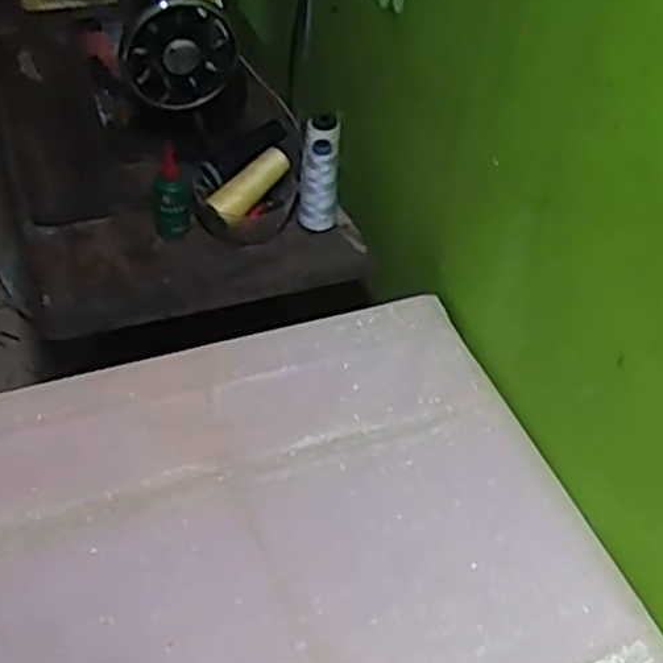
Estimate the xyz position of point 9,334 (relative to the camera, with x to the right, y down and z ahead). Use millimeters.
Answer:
(-747, 6, 2028)

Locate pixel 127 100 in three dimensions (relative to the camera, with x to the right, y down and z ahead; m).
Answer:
(-0.275, -0.310, 1.171)

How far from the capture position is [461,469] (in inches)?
33.58

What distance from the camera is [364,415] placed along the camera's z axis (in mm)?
888

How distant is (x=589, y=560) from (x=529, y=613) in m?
0.081

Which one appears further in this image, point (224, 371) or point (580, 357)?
point (224, 371)

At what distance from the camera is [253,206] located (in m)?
1.044

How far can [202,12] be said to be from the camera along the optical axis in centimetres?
103.6

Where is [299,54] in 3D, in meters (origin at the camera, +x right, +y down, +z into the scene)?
(-0.044, -0.382, 1.204)

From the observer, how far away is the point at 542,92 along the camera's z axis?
30.37 inches

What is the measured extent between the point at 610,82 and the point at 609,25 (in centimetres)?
4.1

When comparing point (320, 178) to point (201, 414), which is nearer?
point (201, 414)

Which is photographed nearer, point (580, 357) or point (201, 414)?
point (580, 357)

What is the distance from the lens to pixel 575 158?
2.377 feet

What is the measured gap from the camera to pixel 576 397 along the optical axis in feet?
2.569

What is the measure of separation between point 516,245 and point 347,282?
25.2cm

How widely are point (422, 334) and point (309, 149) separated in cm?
25.9

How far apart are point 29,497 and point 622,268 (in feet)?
1.798

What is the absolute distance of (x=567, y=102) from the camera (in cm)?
72.8

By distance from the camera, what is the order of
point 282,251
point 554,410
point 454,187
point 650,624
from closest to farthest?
1. point 650,624
2. point 554,410
3. point 454,187
4. point 282,251

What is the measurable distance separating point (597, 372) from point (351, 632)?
0.296 metres

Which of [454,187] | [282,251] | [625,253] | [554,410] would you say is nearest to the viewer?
[625,253]

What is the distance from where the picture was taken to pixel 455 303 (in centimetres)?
100.5
